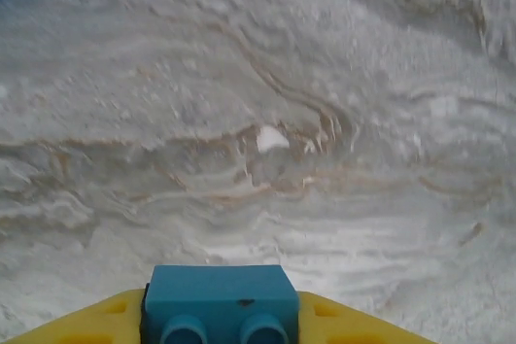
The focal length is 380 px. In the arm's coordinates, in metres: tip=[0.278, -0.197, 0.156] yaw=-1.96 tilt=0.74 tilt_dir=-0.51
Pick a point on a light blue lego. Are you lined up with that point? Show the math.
Light blue lego: pixel (221, 324)
Going straight down, the gripper lands at: (219, 315)
Error right in the picture ~ -0.001 m
Error up in the picture ~ 0.001 m
Picture right, in the arm's axes = (cos(yaw), sin(yaw)) = (cos(-1.96), sin(-1.96)) = (-0.379, -0.925)
Picture up, in the arm's axes = (-sin(yaw), cos(yaw)) = (0.925, -0.379)
Move = error right * picture right + error up * picture up = -0.001 * (-0.379, -0.925) + 0.001 * (0.925, -0.379) = (0.001, 0.001) m
Goal = tip + move = (0.278, -0.197) + (0.001, 0.001) = (0.279, -0.196) m
Length of the move = sqrt(0.001**2 + 0.001**2) = 0.001 m
Lined up (within 0.02 m)? 0.001 < 0.02, so yes
